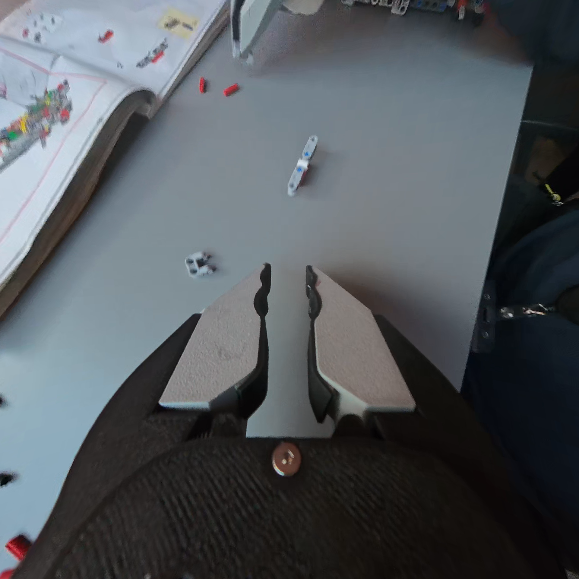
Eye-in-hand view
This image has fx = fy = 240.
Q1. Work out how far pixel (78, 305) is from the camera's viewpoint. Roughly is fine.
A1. 17 cm

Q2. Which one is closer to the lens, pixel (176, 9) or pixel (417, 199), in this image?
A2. Pixel (417, 199)

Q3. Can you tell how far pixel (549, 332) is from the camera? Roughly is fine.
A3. 19 cm

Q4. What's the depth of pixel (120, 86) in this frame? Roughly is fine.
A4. 20 cm

